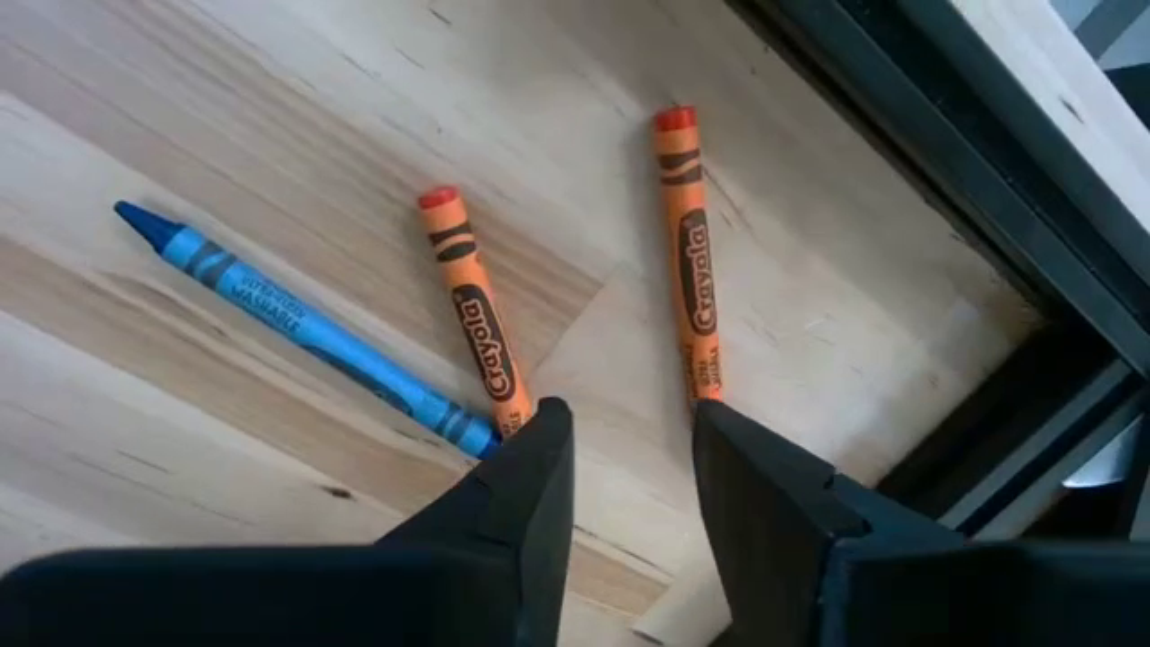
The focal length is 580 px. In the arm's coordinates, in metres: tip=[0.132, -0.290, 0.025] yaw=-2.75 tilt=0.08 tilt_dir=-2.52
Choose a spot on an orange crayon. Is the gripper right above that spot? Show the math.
Orange crayon: at (441, 203)
Where the gripper would land: (617, 351)
Offset right in the image: about -0.039 m
Offset up in the image: about 0.038 m
Image right, in the arm's axes = (cos(yaw), sin(yaw)) = (cos(-2.75), sin(-2.75)) = (-0.924, -0.382)
Image up, in the arm's axes = (-sin(yaw), cos(yaw)) = (0.382, -0.924)
Move = offset right * image right + offset up * image up = -0.039 * (-0.924, -0.382) + 0.038 * (0.382, -0.924) = (0.051, -0.020) m
New position = tip + move = (0.132, -0.290) + (0.051, -0.020) = (0.183, -0.310) m
Distance to move = sqrt(0.051^2 + (-0.020)^2) = 0.055 m
Lined up (within 0.02 m)? 0.055 >= 0.02, so no
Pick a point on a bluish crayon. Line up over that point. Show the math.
Bluish crayon: at (209, 263)
Where the gripper would land: (617, 351)
Offset right in the image: about -0.087 m
Offset up in the image: about 0.026 m
Image right, in the arm's axes = (cos(yaw), sin(yaw)) = (cos(-2.75), sin(-2.75)) = (-0.924, -0.382)
Image up, in the arm's axes = (-sin(yaw), cos(yaw)) = (0.382, -0.924)
Move = offset right * image right + offset up * image up = -0.087 * (-0.924, -0.382) + 0.026 * (0.382, -0.924) = (0.090, 0.009) m
New position = tip + move = (0.132, -0.290) + (0.090, 0.009) = (0.222, -0.281) m
Distance to move = sqrt(0.090^2 + 0.009^2) = 0.090 m
Already lined up (within 0.02 m)? 0.090 >= 0.02, so no
